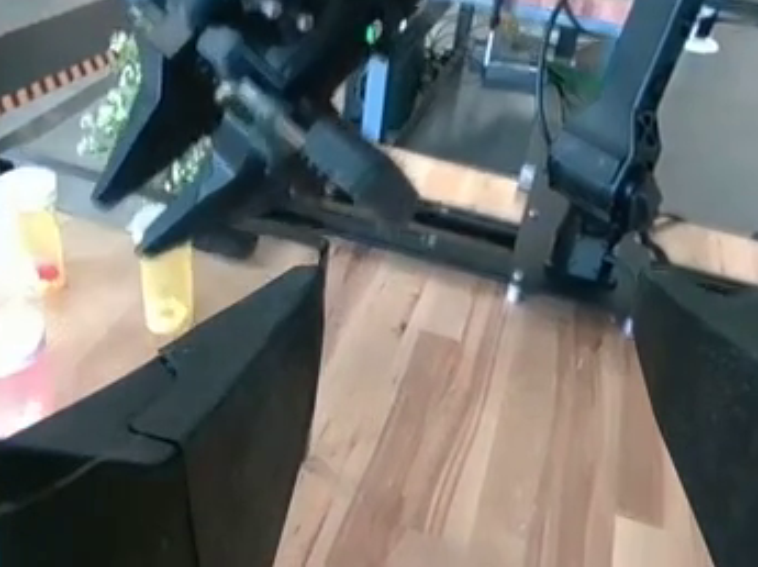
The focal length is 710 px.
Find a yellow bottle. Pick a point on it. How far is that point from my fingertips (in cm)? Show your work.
Where the fingertips would meet: pixel (494, 303), depth ≈ 11.0 cm
Yellow bottle: pixel (25, 187), depth ≈ 34.0 cm
Ahead = object depth − fingertip depth = 34.0 − 11.0 = 23.0 cm
Right of the fingertips ≈ -20.4 cm
Down from the fingertips ≈ -1.5 cm
Total distance = √(ahead² + right² + down²) = √(23.0² + (-20.4)² + (-1.5)²) = 30.8 cm
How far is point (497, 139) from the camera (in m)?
2.38
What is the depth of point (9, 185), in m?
0.34
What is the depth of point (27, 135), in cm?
225.3
